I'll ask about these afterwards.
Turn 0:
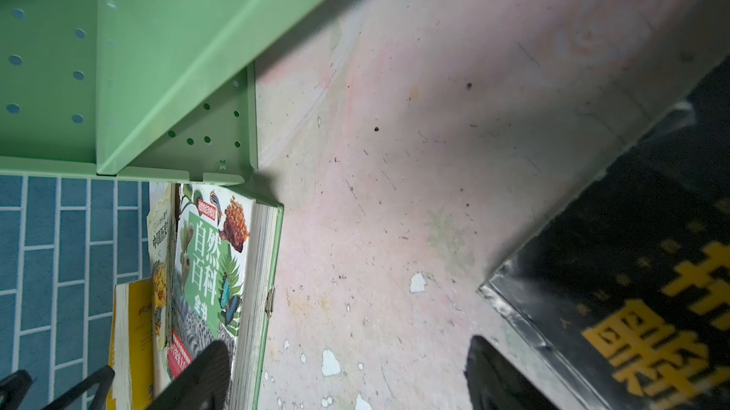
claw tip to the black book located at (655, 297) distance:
0.11 meters
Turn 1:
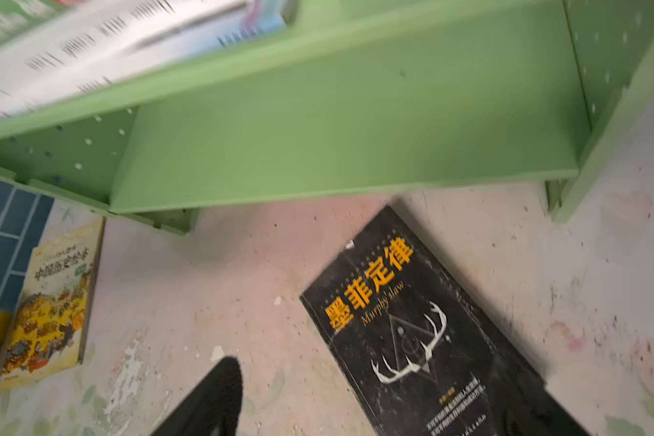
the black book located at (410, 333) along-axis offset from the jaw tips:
0.17 meters
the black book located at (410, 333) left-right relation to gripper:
right
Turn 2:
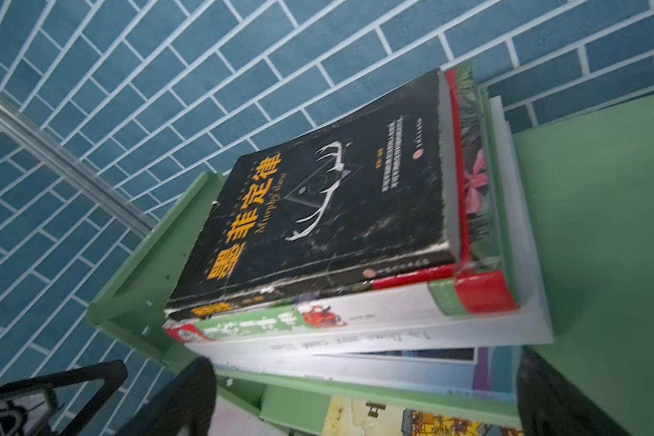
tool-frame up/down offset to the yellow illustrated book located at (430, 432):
down 0.23 meters
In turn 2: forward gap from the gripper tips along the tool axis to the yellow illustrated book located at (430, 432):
0.10 meters
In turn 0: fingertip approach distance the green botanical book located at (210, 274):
0.16 meters
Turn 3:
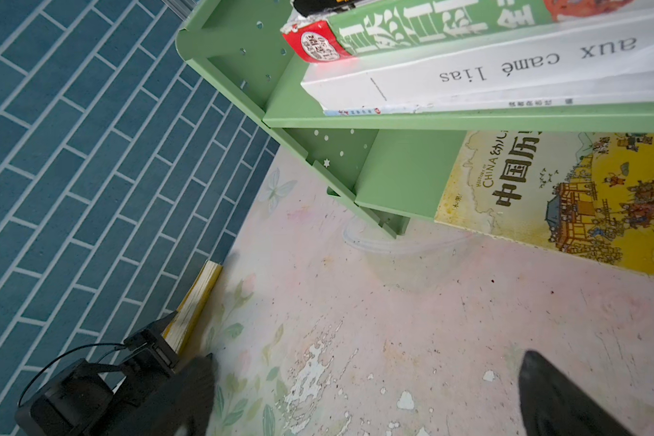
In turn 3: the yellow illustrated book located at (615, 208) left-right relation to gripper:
right
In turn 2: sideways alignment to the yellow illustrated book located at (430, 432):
right 0.07 meters
